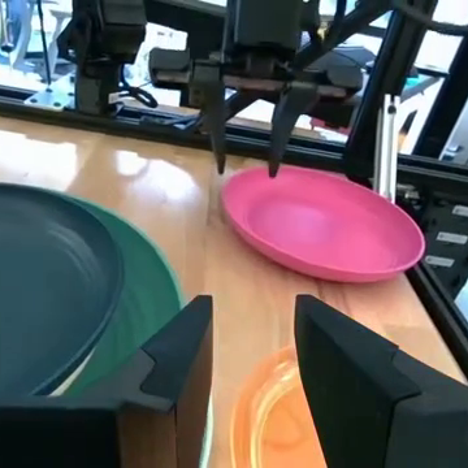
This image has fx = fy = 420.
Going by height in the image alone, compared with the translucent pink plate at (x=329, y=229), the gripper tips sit lower.
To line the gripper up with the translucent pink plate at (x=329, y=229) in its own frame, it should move 0.11 meters to the right and 0.09 meters down.
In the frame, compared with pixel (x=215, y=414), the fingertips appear higher.
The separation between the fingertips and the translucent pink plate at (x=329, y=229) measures 0.35 meters.
